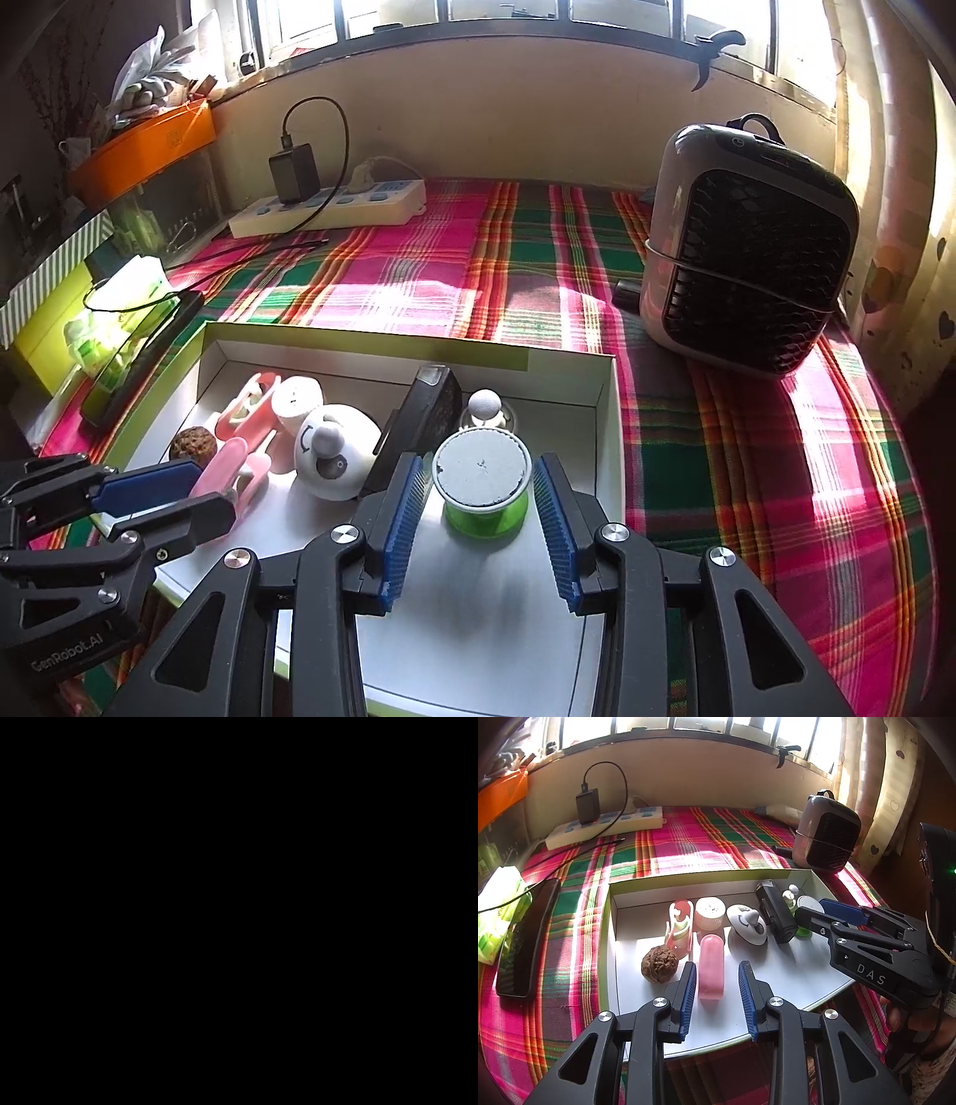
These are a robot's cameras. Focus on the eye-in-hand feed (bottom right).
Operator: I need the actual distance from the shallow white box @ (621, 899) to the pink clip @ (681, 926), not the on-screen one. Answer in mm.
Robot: 71 mm
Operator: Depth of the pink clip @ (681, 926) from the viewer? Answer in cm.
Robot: 15.2 cm
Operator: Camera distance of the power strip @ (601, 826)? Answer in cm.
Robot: 25.8 cm
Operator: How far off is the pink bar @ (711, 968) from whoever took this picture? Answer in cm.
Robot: 12.6 cm
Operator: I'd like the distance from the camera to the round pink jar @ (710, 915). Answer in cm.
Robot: 16.2 cm
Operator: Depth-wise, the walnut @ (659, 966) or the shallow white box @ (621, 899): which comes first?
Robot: The walnut
